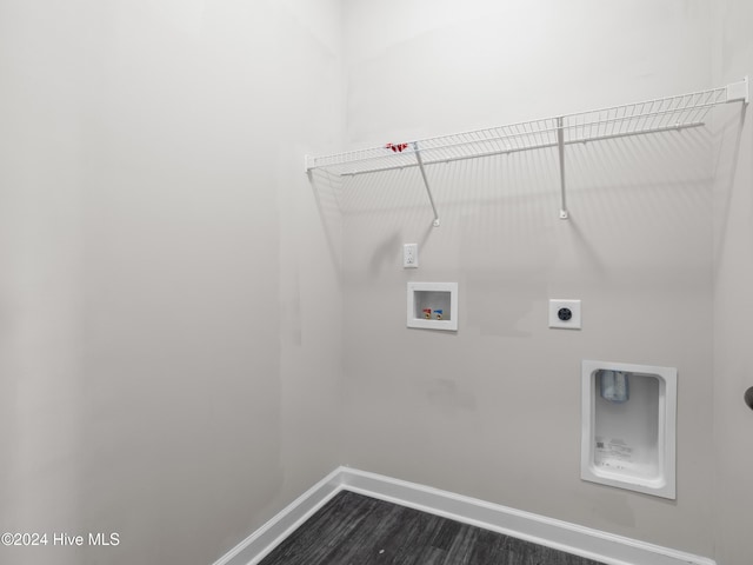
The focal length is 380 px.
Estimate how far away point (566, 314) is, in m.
1.527
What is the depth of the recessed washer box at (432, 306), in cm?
181.6
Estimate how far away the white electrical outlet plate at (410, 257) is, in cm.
183.3
